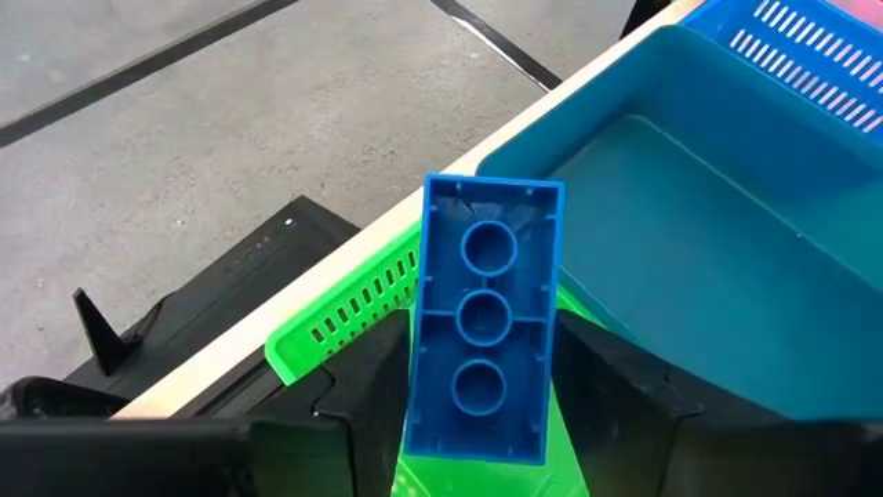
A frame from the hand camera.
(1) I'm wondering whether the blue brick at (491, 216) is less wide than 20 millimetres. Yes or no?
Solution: No.
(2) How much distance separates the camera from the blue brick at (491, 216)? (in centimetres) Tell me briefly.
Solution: The estimated depth of the blue brick at (491, 216) from the camera is 10.8 centimetres.
